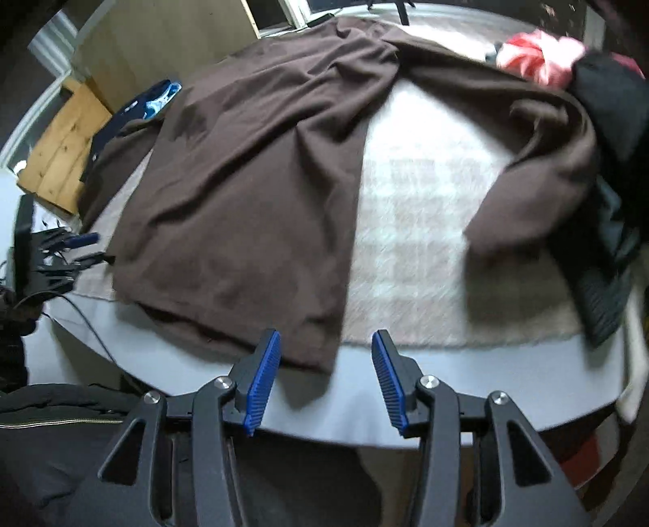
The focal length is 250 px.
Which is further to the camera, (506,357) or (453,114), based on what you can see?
(453,114)

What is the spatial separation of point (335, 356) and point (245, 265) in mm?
98

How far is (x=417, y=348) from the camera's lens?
14.7cm

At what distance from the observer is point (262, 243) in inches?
7.62

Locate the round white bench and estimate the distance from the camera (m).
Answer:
[365,405], 0.145 m

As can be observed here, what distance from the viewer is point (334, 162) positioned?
0.649ft

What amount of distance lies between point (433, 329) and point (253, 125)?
28.0 centimetres

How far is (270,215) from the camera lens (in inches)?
7.97

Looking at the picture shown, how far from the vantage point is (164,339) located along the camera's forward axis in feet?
0.673

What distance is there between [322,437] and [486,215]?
0.182 metres

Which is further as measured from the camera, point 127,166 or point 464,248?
point 127,166

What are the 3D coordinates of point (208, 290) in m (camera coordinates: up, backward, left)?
(-0.017, -0.193, 0.099)

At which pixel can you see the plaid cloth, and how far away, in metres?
(414, 227), 0.174 metres

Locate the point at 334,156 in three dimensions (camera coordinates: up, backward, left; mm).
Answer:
(97, -201, -7)

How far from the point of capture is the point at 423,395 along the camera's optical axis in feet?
0.239

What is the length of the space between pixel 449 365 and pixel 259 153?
0.251m

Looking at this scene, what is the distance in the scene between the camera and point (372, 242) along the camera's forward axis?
0.587 feet

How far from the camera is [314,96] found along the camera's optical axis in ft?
0.785

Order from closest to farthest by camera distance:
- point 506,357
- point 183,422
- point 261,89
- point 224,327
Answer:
1. point 183,422
2. point 506,357
3. point 224,327
4. point 261,89
